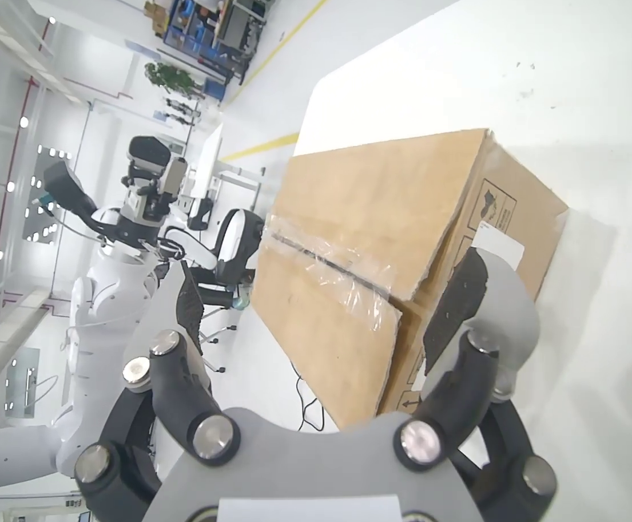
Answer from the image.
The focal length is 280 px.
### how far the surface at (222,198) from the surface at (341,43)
Approximately 2.62 m.

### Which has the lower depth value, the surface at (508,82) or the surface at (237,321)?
the surface at (508,82)

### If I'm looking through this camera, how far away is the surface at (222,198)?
Roughly 3.92 m.

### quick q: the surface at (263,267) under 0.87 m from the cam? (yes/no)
yes

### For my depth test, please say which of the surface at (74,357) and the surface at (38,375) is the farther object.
It would be the surface at (38,375).

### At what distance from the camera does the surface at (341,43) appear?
1.94 m from the camera.

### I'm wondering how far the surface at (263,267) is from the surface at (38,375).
About 7.33 m apart.

